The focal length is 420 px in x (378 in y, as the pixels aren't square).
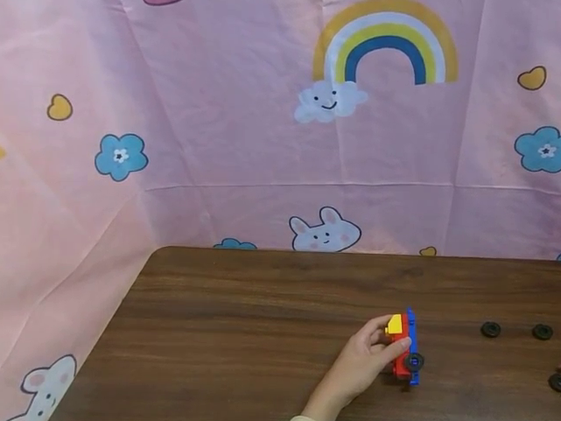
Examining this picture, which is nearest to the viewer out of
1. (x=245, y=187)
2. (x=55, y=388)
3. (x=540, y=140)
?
(x=540, y=140)

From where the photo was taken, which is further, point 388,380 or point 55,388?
point 55,388

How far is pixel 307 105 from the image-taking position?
614mm

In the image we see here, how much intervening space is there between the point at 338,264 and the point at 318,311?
12.3 cm

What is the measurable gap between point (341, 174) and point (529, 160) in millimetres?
286

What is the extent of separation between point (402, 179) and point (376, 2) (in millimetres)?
265

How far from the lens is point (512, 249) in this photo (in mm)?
674

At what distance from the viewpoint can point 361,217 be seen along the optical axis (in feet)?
2.356

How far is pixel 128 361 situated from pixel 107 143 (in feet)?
1.151

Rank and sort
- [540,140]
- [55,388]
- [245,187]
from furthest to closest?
[245,187]
[55,388]
[540,140]

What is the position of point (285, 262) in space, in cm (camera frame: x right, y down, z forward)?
(1.0, 10.6, 77.5)

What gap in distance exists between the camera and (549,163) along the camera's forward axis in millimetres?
557

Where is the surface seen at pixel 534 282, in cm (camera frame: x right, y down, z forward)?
(42.6, 13.2, 63.4)

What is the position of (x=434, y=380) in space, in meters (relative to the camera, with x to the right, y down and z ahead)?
(0.209, 0.260, 0.529)

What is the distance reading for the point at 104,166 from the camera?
2.230 feet

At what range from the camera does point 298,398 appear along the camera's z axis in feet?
1.823

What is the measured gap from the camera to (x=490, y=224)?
2.157ft

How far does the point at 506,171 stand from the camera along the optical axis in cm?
58.9

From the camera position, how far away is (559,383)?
49.2 centimetres

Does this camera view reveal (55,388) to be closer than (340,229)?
Yes

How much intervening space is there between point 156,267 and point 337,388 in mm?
452

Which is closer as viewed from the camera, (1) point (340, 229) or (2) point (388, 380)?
(2) point (388, 380)

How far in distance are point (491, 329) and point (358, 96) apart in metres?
0.425
